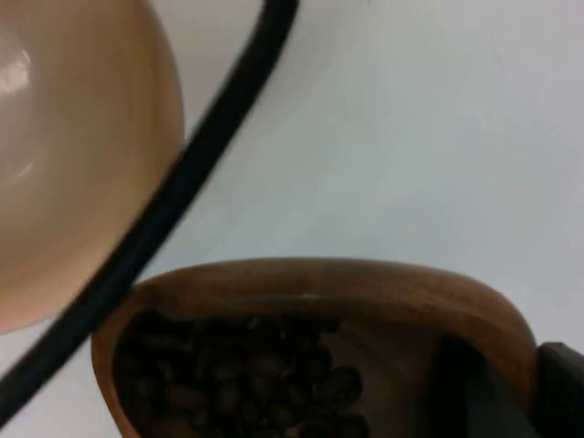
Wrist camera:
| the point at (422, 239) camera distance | 41.1cm. |
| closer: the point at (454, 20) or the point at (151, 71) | The point at (151, 71). |
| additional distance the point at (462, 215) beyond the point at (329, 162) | 6.6cm. |
